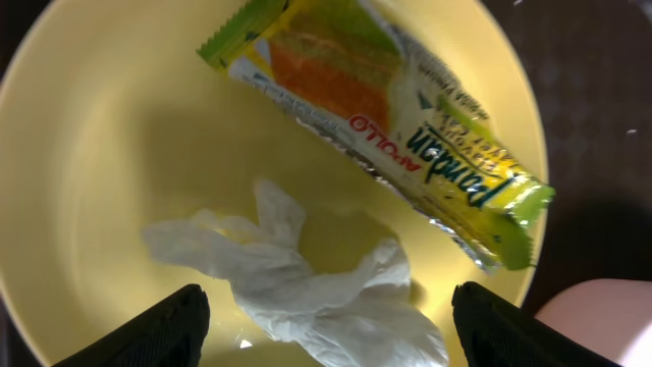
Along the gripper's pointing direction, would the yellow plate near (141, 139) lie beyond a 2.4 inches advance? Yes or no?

no

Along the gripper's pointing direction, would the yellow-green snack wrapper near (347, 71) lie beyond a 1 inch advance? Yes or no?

yes

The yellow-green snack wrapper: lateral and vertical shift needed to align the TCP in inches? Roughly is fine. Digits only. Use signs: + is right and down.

[0, -2]

